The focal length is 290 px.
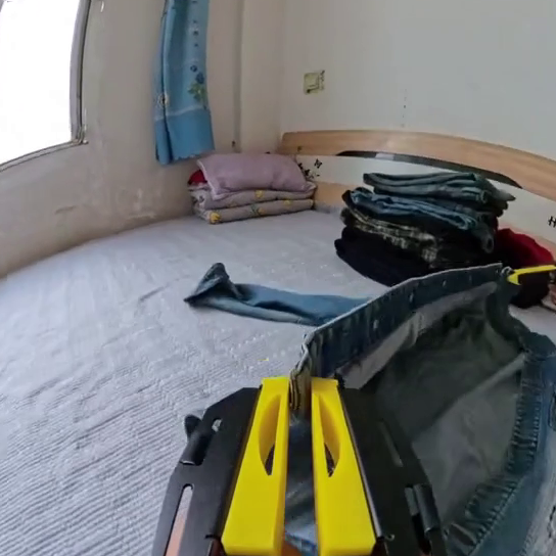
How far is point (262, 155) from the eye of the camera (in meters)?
1.897

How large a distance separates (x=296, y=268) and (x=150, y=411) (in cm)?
66.6

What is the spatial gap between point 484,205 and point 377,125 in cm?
113.8

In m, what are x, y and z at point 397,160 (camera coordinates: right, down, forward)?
(0.622, -0.679, 1.489)

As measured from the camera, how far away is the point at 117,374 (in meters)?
0.479

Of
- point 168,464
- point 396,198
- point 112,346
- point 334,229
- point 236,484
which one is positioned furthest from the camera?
point 334,229

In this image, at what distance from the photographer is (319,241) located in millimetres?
1239

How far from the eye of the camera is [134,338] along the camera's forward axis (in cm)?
59.2

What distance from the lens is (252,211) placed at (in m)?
1.679

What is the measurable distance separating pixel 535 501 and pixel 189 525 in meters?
0.393

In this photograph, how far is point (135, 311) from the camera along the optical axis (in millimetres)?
717

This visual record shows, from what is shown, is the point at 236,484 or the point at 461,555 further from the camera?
the point at 461,555

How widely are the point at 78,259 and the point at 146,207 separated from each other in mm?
634

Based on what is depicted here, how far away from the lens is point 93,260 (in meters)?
1.220

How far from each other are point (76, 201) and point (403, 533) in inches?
79.13

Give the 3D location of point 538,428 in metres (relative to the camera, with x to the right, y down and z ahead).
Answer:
(0.402, 0.197, 0.279)

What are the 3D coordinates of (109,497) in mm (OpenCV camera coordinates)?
(-223, 248, 251)

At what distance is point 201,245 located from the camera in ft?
4.052

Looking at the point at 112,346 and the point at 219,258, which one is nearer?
the point at 112,346

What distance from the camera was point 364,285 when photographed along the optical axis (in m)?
0.835

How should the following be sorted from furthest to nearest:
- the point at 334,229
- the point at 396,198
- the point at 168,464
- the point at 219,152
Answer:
the point at 219,152
the point at 334,229
the point at 396,198
the point at 168,464

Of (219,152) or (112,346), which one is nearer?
(112,346)

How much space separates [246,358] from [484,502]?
0.443 m
